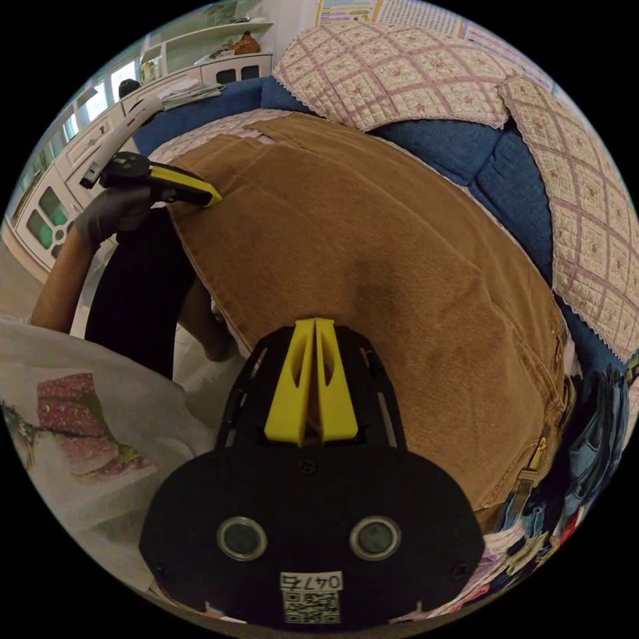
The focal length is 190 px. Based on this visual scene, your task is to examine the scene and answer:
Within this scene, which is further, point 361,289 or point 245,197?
point 245,197

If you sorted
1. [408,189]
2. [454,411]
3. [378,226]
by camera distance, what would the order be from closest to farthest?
[454,411], [378,226], [408,189]

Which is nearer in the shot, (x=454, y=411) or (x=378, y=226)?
(x=454, y=411)

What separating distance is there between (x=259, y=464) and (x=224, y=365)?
0.818m

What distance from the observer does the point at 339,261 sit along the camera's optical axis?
0.209 m

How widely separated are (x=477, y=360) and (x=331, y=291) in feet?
0.631

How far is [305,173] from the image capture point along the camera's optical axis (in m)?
0.248

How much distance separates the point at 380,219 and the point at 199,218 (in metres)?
0.278

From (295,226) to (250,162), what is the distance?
23.3cm

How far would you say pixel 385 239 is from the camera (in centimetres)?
20.9

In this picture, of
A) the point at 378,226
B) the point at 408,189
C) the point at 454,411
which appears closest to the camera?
the point at 454,411

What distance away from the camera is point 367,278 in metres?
0.202

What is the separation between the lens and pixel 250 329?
198 millimetres

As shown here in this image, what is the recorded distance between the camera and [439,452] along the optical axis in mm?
147

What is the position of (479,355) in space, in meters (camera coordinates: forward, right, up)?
(0.172, 0.192, -0.038)

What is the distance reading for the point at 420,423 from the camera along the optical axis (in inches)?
6.32

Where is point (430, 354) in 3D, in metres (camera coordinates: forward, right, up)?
(0.179, 0.120, -0.033)

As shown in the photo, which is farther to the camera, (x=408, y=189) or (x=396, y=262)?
(x=408, y=189)

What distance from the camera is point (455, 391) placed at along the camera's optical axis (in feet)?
0.543

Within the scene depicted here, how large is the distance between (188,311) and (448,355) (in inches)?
20.47

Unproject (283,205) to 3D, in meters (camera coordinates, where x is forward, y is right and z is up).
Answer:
(0.238, -0.049, 0.170)

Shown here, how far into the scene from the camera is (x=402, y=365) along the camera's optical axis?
0.178 m

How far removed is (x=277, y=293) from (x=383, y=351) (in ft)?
0.424
